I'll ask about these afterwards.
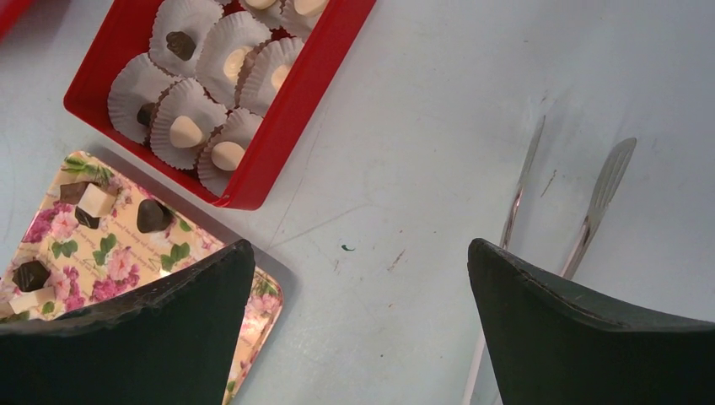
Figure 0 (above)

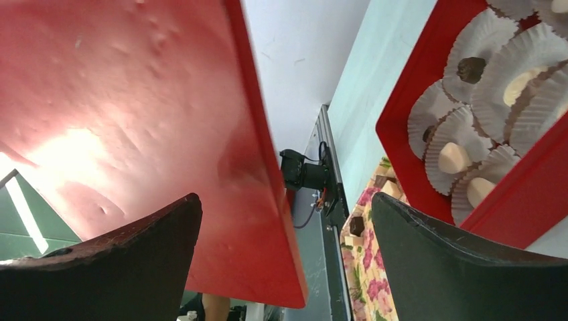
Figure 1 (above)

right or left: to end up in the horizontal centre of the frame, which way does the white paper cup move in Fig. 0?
right

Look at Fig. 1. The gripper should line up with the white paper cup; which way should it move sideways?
right

